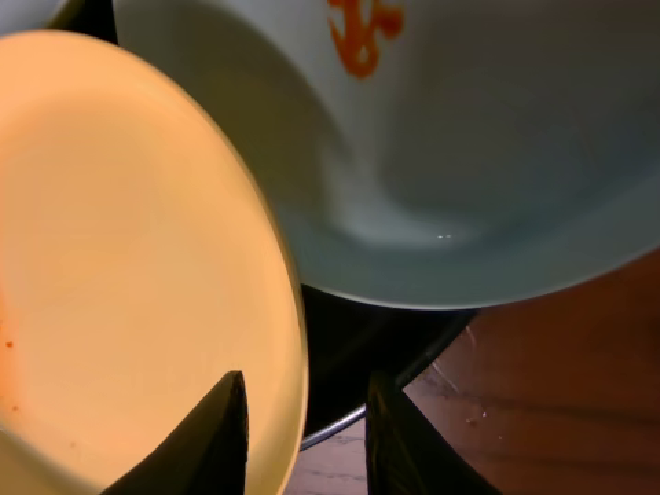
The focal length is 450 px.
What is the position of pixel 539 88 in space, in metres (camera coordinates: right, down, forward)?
(0.063, -0.048, 0.138)

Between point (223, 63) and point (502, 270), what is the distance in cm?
11.3

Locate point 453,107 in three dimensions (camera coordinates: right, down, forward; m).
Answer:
(0.039, -0.044, 0.143)

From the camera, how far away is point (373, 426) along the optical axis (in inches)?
3.31

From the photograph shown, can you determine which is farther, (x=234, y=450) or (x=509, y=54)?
(x=509, y=54)

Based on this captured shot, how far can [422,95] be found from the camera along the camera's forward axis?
143 mm

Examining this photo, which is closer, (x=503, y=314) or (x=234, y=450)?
(x=234, y=450)

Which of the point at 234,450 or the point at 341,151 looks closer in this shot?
the point at 234,450

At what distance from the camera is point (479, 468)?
6.85 inches

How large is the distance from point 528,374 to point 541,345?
0.012 m

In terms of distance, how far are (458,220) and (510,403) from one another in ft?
0.238

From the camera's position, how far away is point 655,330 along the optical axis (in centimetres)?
15.6

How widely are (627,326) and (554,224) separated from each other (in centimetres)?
5.0

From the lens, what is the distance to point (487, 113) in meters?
0.142

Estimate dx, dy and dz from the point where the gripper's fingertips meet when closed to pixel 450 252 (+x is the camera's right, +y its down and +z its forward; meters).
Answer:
(0.046, -0.033, 0.055)

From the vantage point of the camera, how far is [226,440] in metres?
0.072

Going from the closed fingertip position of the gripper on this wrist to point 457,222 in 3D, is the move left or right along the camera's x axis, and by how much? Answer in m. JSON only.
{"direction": "right", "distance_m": 0.048}

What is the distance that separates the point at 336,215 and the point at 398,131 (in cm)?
3.5

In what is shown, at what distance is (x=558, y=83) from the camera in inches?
5.39

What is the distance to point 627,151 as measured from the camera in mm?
135

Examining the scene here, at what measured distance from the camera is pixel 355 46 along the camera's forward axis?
142 mm

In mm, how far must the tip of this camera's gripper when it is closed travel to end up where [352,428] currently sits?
89

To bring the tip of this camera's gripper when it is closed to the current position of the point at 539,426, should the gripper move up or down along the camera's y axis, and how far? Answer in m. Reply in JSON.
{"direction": "down", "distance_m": 0.031}

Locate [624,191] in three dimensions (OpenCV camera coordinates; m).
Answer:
(0.085, -0.016, 0.133)
